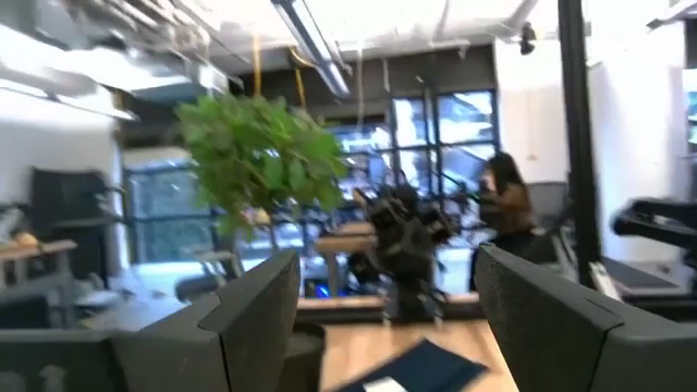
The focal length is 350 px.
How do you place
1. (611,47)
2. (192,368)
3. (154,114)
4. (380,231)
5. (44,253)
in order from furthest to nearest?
(154,114) > (611,47) > (44,253) > (380,231) > (192,368)

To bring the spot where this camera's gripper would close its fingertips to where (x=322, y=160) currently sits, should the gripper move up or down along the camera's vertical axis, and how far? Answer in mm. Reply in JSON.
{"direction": "up", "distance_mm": 67}

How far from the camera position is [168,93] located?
4.79m

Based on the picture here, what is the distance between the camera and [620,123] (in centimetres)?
394.8

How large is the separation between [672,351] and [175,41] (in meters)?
5.00

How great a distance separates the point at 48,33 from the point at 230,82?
6.781 feet

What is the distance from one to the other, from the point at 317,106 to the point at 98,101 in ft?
8.78

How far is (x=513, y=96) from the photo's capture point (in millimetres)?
4705

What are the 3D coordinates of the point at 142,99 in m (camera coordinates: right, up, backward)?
(-2.863, 1.364, -4.772)

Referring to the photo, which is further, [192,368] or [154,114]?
[154,114]

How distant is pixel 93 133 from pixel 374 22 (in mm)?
3726

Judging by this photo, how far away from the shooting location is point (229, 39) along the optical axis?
4389 mm

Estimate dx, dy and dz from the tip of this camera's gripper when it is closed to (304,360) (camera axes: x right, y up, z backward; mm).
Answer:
(-69, -182, -327)

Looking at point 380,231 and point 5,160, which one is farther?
point 5,160

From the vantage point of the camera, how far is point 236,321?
64mm

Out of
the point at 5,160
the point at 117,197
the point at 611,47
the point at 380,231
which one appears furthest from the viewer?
the point at 117,197

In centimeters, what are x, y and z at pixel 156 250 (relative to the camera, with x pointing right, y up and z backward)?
(-264.2, -69.4, -473.3)

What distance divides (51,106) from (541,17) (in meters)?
5.92

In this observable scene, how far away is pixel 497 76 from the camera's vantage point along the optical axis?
475.8cm

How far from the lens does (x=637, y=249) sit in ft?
13.12

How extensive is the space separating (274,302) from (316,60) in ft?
15.32

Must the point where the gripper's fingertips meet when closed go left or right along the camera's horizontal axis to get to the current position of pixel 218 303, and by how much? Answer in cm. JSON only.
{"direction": "left", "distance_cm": 3.6}

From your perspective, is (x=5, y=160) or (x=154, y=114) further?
(x=154, y=114)

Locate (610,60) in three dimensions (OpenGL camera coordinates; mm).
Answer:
(2936, 1582, -3966)

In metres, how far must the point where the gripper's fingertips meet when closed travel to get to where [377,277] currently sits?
0.54

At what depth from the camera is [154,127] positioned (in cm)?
476.8

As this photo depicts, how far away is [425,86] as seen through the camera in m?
4.83
